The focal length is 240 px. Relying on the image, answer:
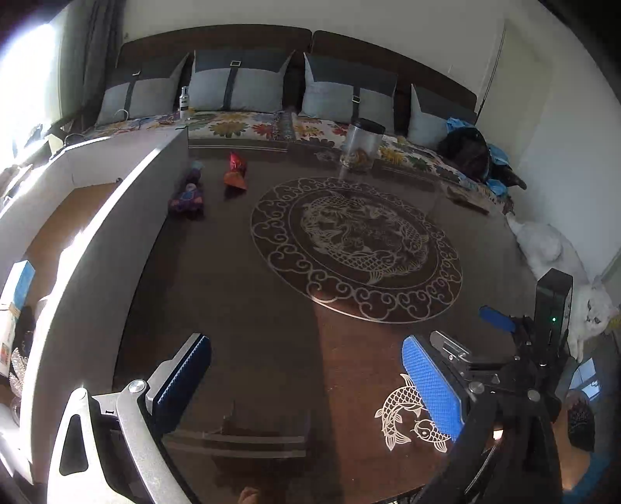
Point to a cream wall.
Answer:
(388, 23)

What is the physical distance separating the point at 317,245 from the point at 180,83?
142.0 cm

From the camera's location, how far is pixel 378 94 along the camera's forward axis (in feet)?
3.449

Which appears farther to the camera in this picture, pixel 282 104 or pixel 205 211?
pixel 282 104

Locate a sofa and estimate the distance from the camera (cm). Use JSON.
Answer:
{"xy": [294, 124], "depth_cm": 94.6}

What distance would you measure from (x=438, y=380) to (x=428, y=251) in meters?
0.339

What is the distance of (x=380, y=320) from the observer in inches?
10.17

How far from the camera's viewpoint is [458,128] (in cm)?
105.8

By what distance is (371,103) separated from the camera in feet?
3.499

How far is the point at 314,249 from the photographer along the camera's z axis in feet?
1.037

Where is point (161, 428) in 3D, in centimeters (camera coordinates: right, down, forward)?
(-4.8, 5.4, 5.7)

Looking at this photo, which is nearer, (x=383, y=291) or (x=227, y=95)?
(x=383, y=291)

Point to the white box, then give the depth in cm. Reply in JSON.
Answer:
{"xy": [116, 232], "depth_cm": 17.4}

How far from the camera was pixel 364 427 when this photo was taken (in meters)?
0.177

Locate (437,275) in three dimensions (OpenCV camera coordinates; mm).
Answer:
(207, 10, 329)

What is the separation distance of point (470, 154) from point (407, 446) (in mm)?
1472

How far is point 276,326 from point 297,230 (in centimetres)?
15.3

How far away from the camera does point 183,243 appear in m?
0.283

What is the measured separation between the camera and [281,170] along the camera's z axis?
45.4cm

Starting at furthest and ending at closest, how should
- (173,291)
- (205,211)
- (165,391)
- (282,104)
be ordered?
1. (282,104)
2. (205,211)
3. (173,291)
4. (165,391)
